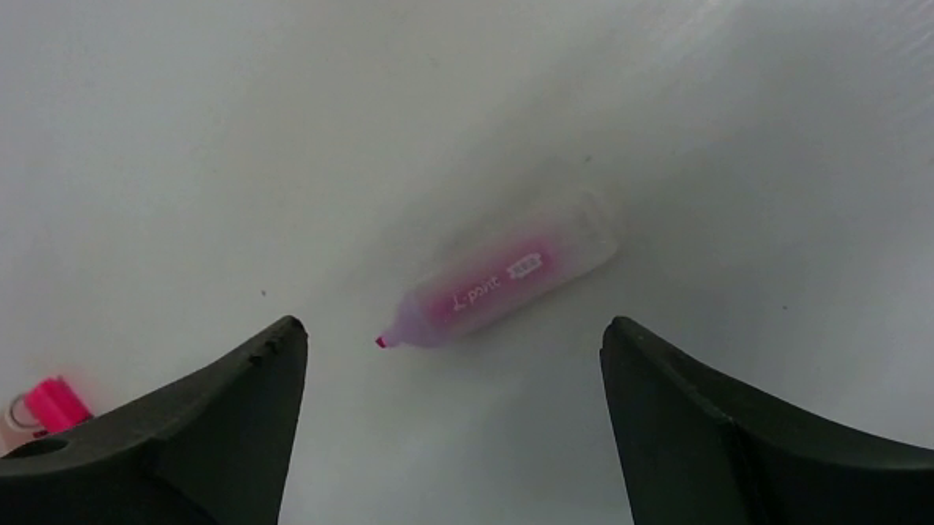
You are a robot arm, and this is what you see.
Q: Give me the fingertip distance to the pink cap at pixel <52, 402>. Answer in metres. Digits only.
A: 0.316
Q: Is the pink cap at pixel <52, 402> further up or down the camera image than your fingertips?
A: down
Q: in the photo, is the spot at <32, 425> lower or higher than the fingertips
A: lower
